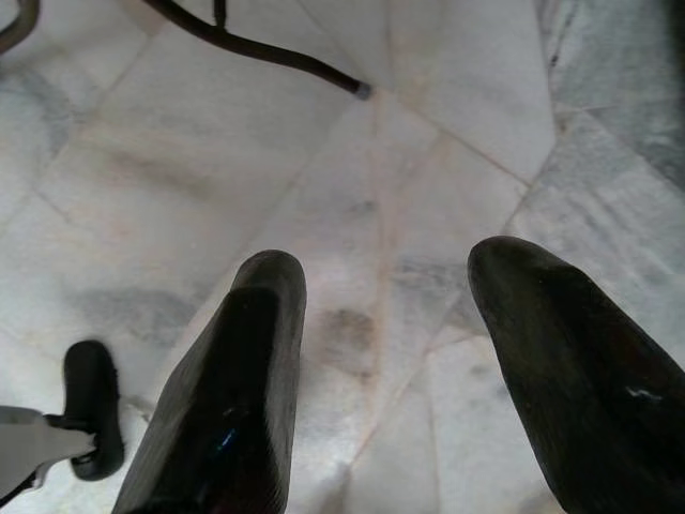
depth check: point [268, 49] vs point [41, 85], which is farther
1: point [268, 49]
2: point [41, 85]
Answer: 2
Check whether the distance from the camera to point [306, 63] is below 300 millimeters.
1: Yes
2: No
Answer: 2
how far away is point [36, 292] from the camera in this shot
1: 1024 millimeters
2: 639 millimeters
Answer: 2
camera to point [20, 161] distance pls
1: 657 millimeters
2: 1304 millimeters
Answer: 1
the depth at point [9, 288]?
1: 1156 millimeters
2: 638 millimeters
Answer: 2
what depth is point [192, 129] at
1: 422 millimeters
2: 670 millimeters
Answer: 2
